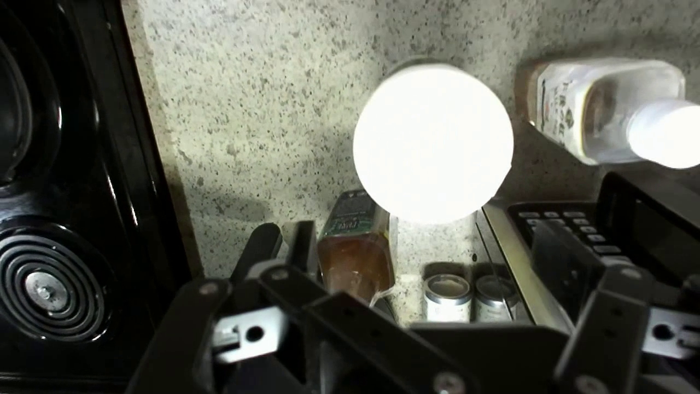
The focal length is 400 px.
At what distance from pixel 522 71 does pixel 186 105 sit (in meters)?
0.346

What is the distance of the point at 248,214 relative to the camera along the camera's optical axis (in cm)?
47.9

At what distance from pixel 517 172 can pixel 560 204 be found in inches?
2.49

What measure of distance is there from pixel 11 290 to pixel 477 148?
0.560 m

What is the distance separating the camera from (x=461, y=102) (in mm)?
207

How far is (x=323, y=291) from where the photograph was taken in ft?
0.348

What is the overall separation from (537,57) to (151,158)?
0.422 meters

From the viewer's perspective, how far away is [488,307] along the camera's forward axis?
1.415 ft

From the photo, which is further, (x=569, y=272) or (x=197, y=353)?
(x=569, y=272)

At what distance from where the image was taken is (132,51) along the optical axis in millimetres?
426

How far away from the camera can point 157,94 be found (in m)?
0.439

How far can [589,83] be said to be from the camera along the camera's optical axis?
23.7cm

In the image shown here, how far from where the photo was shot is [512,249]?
1.027ft

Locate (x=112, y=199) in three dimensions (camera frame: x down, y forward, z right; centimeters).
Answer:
(0.2, 42.5, -25.4)

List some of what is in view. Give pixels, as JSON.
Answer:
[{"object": "glass bottle", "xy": [355, 247]}]

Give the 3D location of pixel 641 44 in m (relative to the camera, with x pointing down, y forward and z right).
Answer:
(-0.141, 0.368, 0.265)

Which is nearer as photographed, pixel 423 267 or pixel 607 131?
pixel 607 131

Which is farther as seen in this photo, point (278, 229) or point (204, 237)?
point (204, 237)
